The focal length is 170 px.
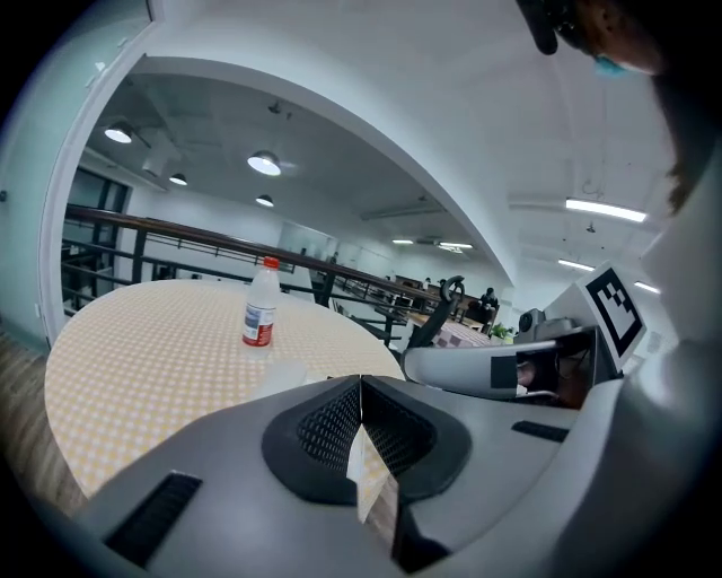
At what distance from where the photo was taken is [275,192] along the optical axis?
15.039 feet

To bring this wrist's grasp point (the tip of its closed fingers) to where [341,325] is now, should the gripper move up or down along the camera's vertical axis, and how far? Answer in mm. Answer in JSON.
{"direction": "down", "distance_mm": 101}

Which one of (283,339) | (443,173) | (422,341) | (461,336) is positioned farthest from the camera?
(443,173)

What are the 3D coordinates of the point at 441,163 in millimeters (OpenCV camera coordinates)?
(915, -1417, 1526)

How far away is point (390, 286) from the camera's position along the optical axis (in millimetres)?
1555

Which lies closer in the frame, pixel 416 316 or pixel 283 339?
pixel 283 339

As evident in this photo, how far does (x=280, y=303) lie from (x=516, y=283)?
5.831m

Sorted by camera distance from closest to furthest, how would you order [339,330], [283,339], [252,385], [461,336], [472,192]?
[252,385] → [283,339] → [339,330] → [461,336] → [472,192]

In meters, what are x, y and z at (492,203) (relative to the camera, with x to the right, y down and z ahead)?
(2.252, -1.468, 2.267)

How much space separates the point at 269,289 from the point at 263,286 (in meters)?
0.013

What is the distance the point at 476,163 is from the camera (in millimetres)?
1776

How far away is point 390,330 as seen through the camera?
55.89 inches

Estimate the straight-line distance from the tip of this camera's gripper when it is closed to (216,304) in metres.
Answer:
0.648

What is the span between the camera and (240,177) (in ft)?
12.616

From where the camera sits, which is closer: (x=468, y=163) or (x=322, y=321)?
(x=322, y=321)

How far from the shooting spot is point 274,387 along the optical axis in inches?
7.37

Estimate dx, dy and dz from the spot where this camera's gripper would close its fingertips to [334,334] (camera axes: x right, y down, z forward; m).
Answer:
(-0.100, 0.112, 0.509)

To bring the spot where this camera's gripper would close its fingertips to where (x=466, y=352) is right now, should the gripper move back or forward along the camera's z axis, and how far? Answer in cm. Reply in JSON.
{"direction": "back", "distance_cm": 1.9}

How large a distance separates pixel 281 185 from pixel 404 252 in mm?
5368

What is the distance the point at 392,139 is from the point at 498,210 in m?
2.571

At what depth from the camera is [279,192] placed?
15.132 ft

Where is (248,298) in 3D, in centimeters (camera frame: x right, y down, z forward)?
(-22.5, 1.7, 31.2)

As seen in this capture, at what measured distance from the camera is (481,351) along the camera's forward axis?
87 millimetres

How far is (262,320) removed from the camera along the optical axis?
319mm

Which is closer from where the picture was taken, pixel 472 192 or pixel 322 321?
pixel 322 321

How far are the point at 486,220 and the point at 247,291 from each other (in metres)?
3.278

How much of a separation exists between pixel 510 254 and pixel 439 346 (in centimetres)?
378.6
